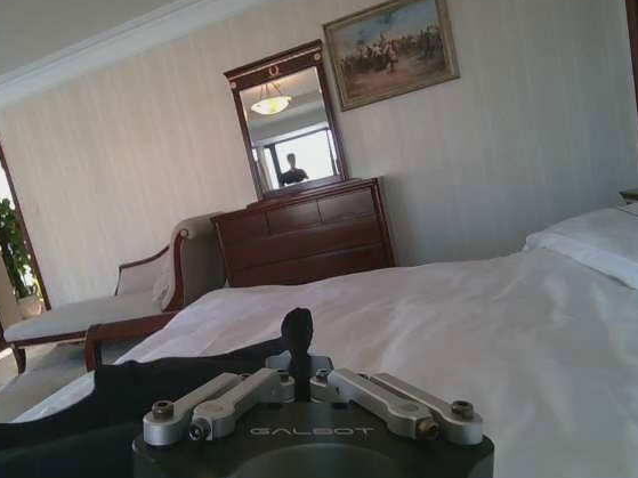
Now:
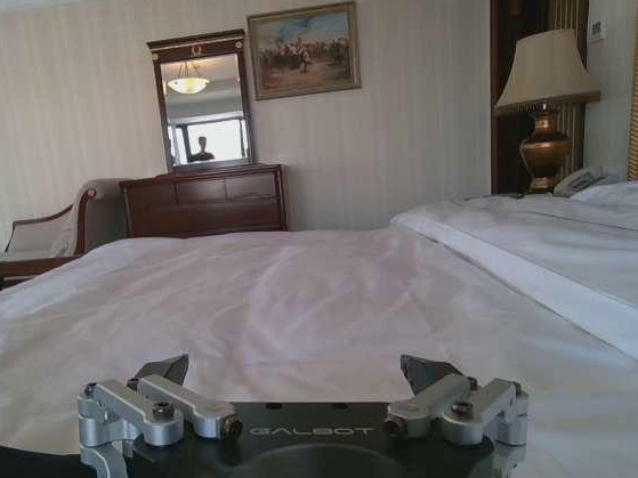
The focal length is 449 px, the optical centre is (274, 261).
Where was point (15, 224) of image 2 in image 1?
[121, 268]
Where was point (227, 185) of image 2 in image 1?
[321, 207]
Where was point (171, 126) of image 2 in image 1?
[259, 148]
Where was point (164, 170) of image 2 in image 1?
[255, 198]
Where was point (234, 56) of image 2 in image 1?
[313, 69]
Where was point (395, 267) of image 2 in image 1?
[584, 352]
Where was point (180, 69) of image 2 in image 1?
[261, 91]
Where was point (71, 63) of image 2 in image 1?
[156, 106]
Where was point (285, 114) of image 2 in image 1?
[376, 121]
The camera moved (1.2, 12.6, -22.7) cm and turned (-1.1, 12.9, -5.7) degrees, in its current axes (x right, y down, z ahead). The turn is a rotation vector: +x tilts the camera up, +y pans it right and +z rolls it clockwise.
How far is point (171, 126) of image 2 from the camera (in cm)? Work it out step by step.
In image 1: (259, 148)
Lens distortion: small
Corrected for the turn = (259, 148) rotated by (1.1, -12.9, 5.7) degrees = (167, 129)
Parallax in x = 167 - 171 = -4 px, too small to triangulate
Depth by eye ≈ 350.8 cm
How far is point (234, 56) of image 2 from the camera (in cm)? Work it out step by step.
In image 1: (313, 69)
Lens distortion: small
Corrected for the turn = (313, 69) rotated by (1.1, -12.9, 5.7) degrees = (231, 58)
Parallax in x = 231 - 234 = -3 px, too small to triangulate
Depth by eye ≈ 336.0 cm
